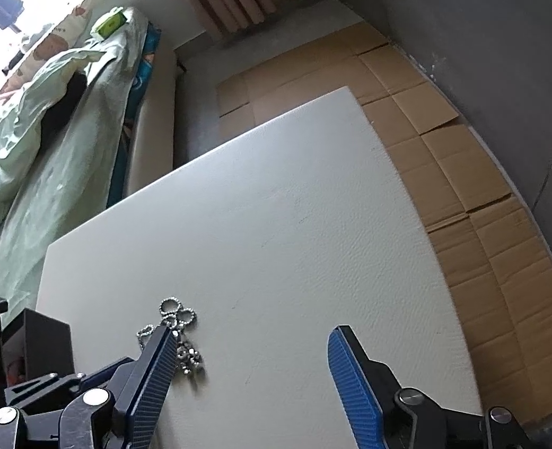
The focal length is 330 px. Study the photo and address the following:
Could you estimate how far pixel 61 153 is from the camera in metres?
0.561

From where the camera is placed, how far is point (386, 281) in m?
0.182

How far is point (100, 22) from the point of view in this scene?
94.9 centimetres

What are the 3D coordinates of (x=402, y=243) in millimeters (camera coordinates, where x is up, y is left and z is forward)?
(-10, -77, 188)

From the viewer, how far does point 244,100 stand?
1.128 metres

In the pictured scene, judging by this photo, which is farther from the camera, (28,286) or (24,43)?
(24,43)

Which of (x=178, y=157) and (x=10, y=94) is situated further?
(x=10, y=94)

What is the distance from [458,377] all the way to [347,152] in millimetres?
172

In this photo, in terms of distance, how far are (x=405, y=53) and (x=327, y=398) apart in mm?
1065

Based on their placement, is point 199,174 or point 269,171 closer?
point 269,171

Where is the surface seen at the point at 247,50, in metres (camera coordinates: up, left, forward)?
(0.784, 0.111, 1.322)

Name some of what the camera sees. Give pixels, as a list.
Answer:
- chain (178,314)

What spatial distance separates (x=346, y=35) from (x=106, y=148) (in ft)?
3.181

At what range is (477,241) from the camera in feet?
1.864

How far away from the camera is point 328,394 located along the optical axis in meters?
0.164

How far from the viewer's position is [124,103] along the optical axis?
784mm

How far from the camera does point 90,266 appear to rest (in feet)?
1.037

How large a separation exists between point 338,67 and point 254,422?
1.083m
